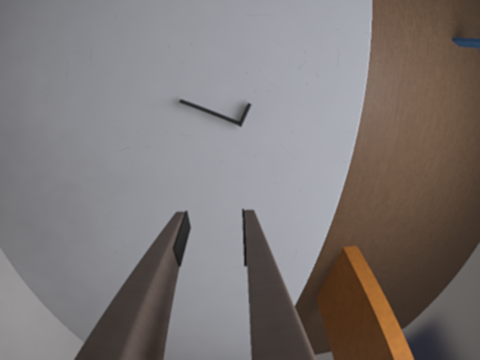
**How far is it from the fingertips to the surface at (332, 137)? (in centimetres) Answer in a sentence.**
The surface at (332, 137) lies roughly 16.0 cm from the fingertips.

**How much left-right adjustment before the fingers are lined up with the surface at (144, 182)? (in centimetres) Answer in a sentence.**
Measured left/right from the fingertips, the surface at (144, 182) sits 9.7 cm to the left.

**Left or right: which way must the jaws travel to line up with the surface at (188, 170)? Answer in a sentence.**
With respect to the fingers, the surface at (188, 170) is located on the left.

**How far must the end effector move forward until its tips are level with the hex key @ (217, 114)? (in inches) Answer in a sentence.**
Counting only the direction the gripper points, the hex key @ (217, 114) is ahead of the jaw tips by 3.7 in.

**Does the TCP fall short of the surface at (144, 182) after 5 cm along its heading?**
Yes

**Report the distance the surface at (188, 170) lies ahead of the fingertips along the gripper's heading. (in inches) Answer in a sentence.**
The surface at (188, 170) lies ahead of the gripper tips, along the gripper axis, by 3.8 in.

